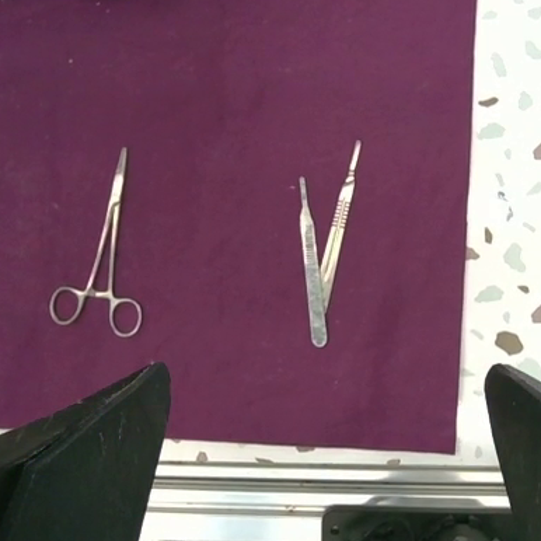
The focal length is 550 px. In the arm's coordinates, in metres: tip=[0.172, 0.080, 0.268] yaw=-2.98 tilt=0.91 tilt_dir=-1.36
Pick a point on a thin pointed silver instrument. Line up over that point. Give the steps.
Thin pointed silver instrument: at (335, 241)
Going straight down, the gripper lands at: (351, 347)
Offset right in the picture ≈ -0.012 m
Offset up in the picture ≈ 0.077 m
Picture right, in the arm's axes = (cos(yaw), sin(yaw)) = (cos(-2.98), sin(-2.98)) = (-0.987, -0.161)
Picture up, in the arm's axes = (-sin(yaw), cos(yaw)) = (0.161, -0.987)
Move = offset right × picture right + offset up × picture up = -0.012 × (-0.987, -0.161) + 0.077 × (0.161, -0.987) = (0.024, -0.074) m
New position = tip + move = (0.172, 0.080) + (0.024, -0.074) = (0.196, 0.006) m
Distance to move = √(0.024² + (-0.074)²) = 0.078 m
Already lined up (within 0.02 m)? 0.078 ≥ 0.02, so no
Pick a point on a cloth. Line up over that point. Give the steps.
Cloth: at (238, 80)
Going straight down, the gripper lands at: (351, 347)
Offset right in the picture ≈ -0.084 m
Offset up in the picture ≈ 0.196 m
Picture right, in the arm's axes = (cos(yaw), sin(yaw)) = (cos(-2.98), sin(-2.98)) = (-0.987, -0.161)
Picture up, in the arm's axes = (-sin(yaw), cos(yaw)) = (0.161, -0.987)
Move = offset right × picture right + offset up × picture up = -0.084 × (-0.987, -0.161) + 0.196 × (0.161, -0.987) = (0.114, -0.180) m
New position = tip + move = (0.172, 0.080) + (0.114, -0.180) = (0.286, -0.100) m
Distance to move = √(0.114² + (-0.180)²) = 0.213 m
Already lined up (within 0.02 m)? 0.213 ≥ 0.02, so no
